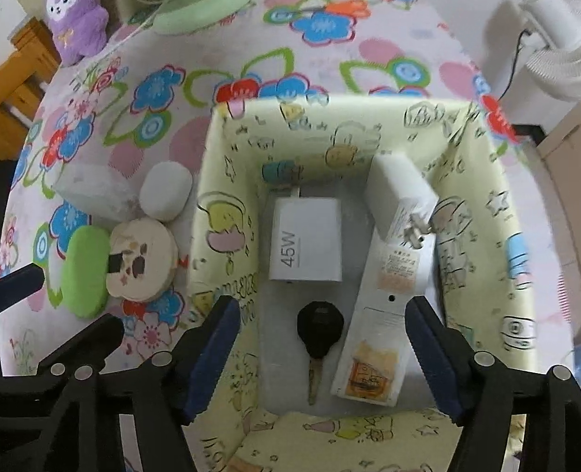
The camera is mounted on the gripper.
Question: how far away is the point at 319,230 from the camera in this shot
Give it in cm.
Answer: About 18.3 cm from the camera.

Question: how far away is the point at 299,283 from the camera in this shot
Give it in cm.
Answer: About 20.5 cm from the camera.

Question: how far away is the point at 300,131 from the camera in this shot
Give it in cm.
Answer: About 15.7 cm from the camera.

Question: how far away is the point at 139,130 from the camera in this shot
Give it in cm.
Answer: About 27.9 cm from the camera.

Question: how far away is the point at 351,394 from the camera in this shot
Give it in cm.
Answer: About 16.0 cm from the camera.

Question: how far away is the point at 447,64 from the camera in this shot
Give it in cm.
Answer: About 25.7 cm from the camera.

